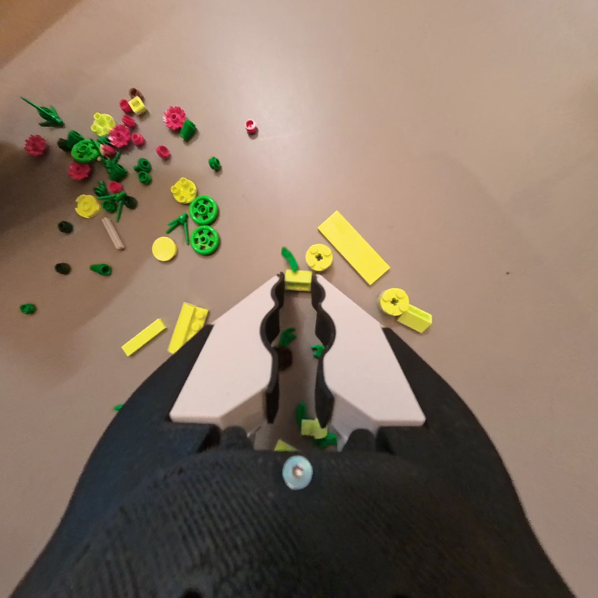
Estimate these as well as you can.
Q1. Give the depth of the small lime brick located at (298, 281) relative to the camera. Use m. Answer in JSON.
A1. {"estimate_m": 0.151}

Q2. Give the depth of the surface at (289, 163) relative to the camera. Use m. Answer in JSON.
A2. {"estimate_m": 0.162}

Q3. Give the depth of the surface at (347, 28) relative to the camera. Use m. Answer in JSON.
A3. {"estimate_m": 0.160}

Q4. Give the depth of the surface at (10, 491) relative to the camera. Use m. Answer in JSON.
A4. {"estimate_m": 0.175}

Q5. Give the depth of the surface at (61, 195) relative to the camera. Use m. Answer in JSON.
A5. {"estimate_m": 0.176}

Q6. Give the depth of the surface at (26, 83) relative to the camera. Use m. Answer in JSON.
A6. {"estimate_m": 0.180}

